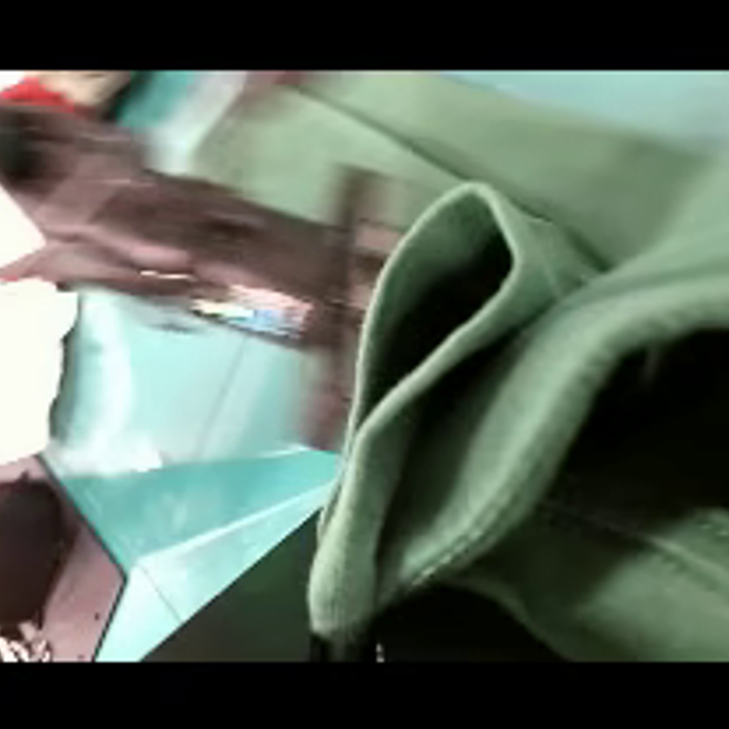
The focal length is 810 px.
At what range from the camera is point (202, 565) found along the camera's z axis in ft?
1.990

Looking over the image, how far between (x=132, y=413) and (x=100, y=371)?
59 millimetres

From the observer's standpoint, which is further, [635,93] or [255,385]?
[255,385]

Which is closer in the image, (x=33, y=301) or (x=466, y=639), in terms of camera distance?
(x=466, y=639)

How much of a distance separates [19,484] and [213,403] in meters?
0.267

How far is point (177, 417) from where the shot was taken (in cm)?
62.5

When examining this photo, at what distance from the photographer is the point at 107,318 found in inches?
27.23

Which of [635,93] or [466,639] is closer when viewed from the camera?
[466,639]

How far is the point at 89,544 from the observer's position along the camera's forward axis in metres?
0.693

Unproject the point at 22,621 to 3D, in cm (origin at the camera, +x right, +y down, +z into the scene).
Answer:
(-32.0, 24.1, 72.5)

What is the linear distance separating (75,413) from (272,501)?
26.6cm

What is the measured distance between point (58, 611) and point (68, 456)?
0.146 meters

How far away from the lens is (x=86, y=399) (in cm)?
71.0

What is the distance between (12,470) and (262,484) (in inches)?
13.12

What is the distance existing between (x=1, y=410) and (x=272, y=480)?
33.4 centimetres

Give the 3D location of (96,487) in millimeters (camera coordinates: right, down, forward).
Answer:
(-238, 109, 699)

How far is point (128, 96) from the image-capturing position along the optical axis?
25.82 inches

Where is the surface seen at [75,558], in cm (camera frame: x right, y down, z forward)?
(-26.2, 17.6, 70.7)

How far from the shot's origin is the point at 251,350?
1.893 feet

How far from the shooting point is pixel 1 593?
0.692m

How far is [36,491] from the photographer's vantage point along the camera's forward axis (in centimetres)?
73.3

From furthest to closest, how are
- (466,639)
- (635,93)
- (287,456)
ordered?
1. (287,456)
2. (635,93)
3. (466,639)

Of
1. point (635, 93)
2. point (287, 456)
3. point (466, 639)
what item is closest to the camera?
point (466, 639)
